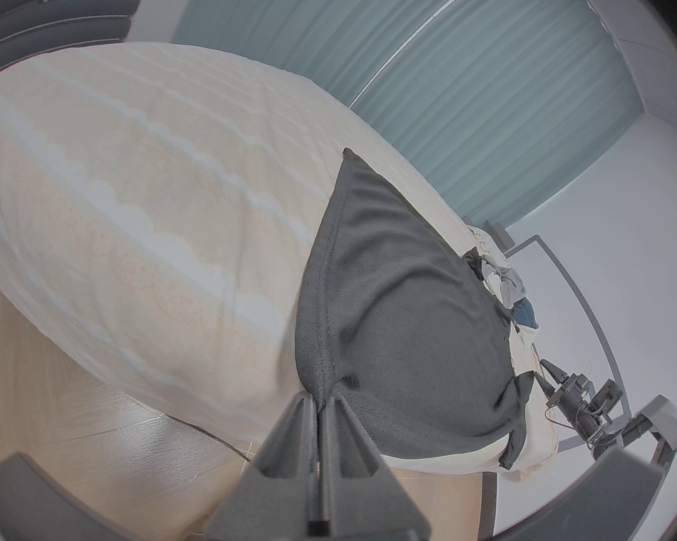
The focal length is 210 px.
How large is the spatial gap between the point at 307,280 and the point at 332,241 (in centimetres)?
4.6

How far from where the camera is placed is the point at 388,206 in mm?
286

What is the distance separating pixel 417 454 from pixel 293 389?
0.10 m

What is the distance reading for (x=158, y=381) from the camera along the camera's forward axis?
9.0cm

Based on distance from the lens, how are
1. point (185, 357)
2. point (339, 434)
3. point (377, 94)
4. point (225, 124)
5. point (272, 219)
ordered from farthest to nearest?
1. point (377, 94)
2. point (225, 124)
3. point (272, 219)
4. point (185, 357)
5. point (339, 434)

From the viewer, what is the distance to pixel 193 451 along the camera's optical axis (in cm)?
26.6

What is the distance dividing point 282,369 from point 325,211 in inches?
5.56

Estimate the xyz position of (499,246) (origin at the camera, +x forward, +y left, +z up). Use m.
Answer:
(1.660, -1.421, 0.227)

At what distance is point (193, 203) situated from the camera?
0.11 m

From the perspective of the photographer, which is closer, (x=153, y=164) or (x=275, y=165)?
(x=153, y=164)

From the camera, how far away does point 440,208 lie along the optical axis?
839 millimetres

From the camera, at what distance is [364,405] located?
0.363 feet

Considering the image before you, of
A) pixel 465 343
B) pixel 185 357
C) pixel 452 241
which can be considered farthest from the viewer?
pixel 452 241

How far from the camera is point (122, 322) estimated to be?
0.07 meters

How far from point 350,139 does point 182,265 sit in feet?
1.66

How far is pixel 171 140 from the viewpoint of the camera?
116mm

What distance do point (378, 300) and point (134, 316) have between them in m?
0.16

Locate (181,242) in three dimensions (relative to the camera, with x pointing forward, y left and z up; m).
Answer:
(0.091, 0.078, 0.015)

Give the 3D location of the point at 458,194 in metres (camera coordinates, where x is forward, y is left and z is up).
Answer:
(1.690, -1.038, 0.662)

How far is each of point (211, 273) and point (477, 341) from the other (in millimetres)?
336

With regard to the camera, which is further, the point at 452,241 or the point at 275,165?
the point at 452,241

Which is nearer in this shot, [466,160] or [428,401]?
[428,401]

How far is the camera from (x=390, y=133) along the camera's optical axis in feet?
4.82
